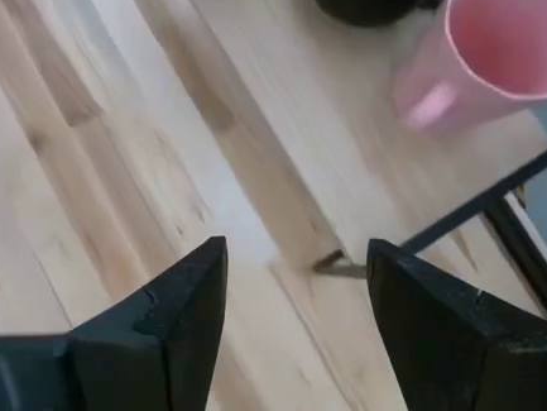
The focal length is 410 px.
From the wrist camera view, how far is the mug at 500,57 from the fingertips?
Something like 10.0 inches.
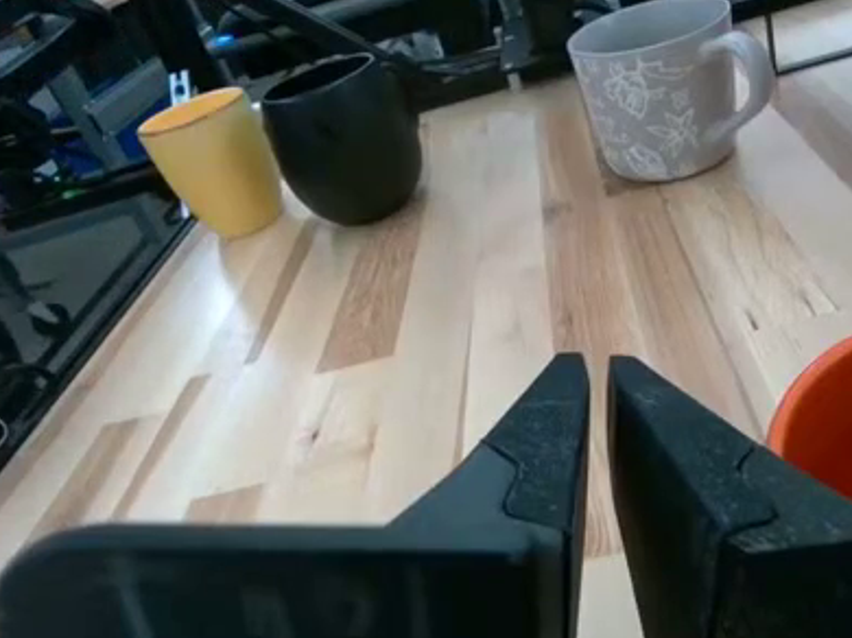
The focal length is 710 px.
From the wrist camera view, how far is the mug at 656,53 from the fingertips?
Something like 13.2 inches.
